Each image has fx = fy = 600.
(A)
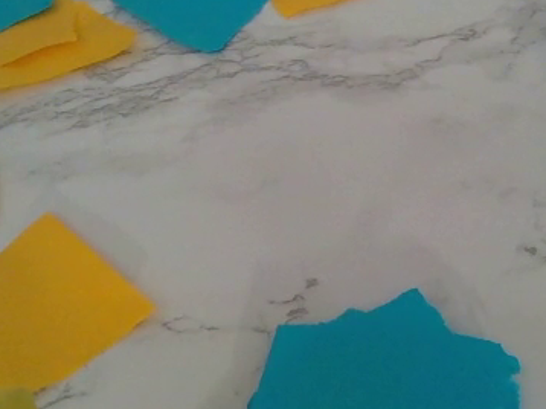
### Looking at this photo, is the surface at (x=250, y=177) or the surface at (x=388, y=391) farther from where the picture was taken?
The surface at (x=250, y=177).

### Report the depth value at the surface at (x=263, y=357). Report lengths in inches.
Approx. 6.4 in.

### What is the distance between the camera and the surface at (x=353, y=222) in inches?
Approx. 7.4 in.

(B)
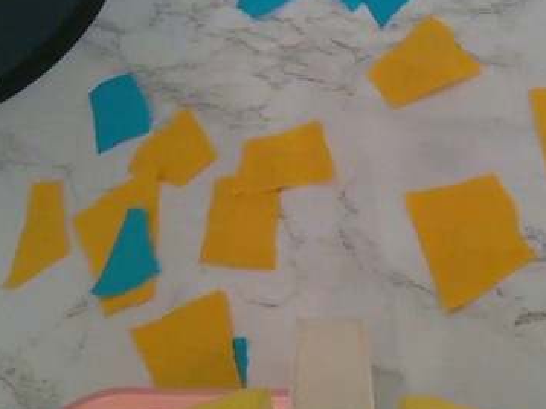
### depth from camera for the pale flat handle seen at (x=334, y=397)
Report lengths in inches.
Approx. 3.6 in.

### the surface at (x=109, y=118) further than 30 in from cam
No.

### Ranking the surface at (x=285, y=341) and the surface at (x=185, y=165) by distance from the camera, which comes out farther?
The surface at (x=185, y=165).

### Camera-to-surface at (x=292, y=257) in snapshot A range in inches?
Approx. 7.1 in.

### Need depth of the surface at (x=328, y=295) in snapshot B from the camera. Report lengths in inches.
Approx. 10.8 in.

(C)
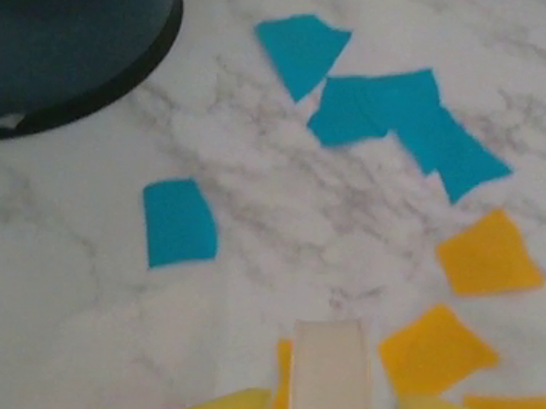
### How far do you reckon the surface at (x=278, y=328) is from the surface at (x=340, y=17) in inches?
Approx. 9.9 in.

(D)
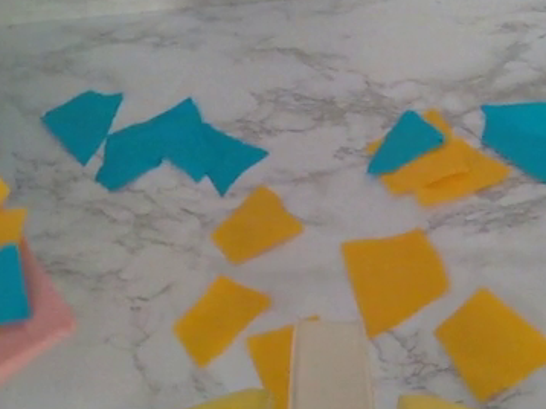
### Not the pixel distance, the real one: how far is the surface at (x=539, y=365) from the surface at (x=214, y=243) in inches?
Approx. 8.2 in.

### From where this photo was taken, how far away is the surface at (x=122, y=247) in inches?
Approx. 16.3 in.

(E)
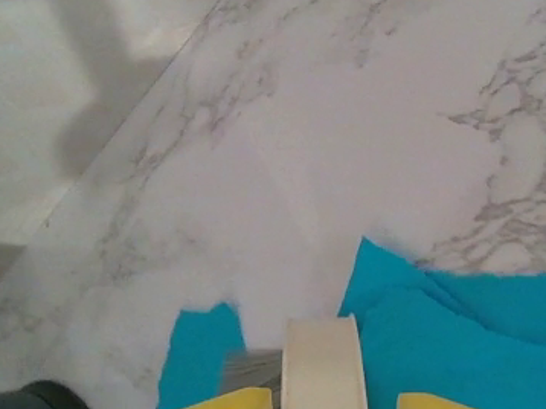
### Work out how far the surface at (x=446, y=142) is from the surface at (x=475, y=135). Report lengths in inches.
Approx. 0.4 in.

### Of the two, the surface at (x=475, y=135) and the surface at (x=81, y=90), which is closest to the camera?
The surface at (x=475, y=135).

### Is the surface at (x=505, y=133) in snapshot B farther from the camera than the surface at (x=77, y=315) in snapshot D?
No.

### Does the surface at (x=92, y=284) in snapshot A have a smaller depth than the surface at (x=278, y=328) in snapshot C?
Yes.

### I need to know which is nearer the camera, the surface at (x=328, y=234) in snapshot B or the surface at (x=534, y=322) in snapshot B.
The surface at (x=534, y=322) in snapshot B.

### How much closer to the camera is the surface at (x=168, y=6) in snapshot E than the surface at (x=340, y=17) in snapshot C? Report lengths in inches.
6.6 in.

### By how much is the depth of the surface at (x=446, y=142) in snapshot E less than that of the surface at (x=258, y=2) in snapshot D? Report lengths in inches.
15.3 in.

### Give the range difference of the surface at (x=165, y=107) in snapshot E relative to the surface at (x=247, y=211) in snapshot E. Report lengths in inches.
Approx. 2.4 in.

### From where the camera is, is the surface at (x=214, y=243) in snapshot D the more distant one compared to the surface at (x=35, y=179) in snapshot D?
No.

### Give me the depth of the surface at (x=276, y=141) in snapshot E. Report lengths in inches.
Approx. 9.4 in.

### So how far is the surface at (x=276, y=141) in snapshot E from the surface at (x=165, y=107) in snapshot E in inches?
Approx. 3.6 in.

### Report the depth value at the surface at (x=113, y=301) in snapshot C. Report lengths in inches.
Approx. 12.7 in.

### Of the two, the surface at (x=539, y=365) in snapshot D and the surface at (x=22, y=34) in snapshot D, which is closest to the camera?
The surface at (x=539, y=365) in snapshot D.

